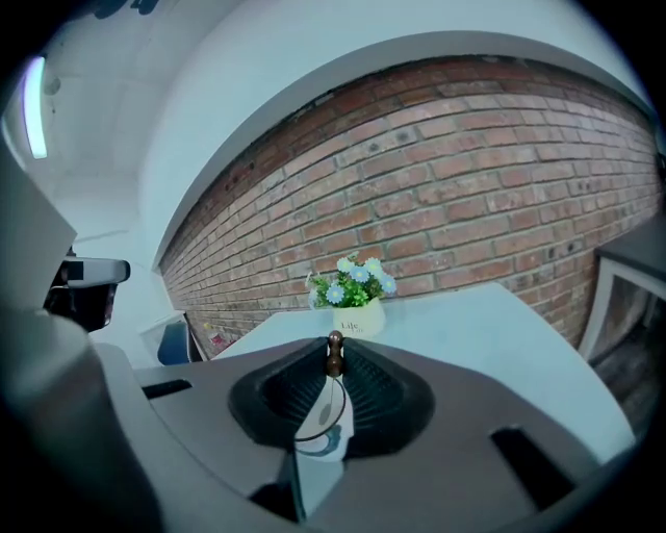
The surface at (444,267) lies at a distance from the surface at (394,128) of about 40.1 cm.
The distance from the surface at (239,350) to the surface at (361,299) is 44.8 cm.
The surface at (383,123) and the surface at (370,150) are 9.0 cm apart.
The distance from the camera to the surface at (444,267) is 37.3 cm.
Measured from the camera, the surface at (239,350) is 43.7 cm away.
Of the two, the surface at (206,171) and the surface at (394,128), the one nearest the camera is the surface at (394,128).
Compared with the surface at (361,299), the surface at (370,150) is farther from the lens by 7.3 cm.
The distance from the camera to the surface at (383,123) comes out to 33.7 cm.
